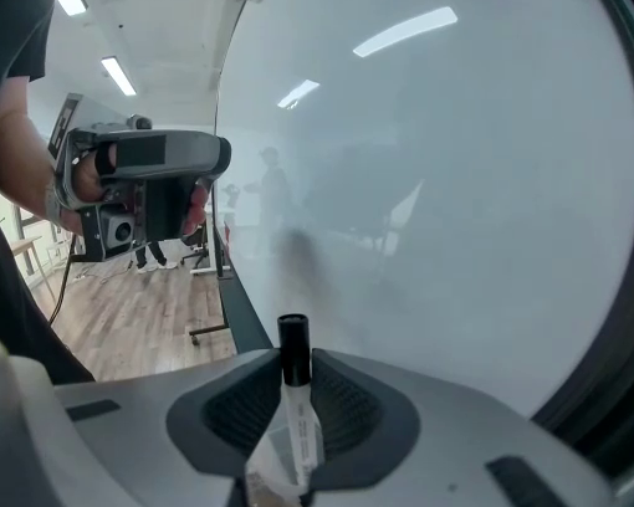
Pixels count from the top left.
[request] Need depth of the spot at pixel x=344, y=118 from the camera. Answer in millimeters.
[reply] 121 millimeters
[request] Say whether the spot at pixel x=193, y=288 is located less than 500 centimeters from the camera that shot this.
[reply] yep
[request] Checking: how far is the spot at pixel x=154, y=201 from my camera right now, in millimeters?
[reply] 125 millimeters
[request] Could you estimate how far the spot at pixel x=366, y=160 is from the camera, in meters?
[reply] 0.112 meters
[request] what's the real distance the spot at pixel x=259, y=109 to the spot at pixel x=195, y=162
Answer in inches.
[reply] 10.2 inches
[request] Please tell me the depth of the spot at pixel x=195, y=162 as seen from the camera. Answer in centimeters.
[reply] 9.5 centimeters
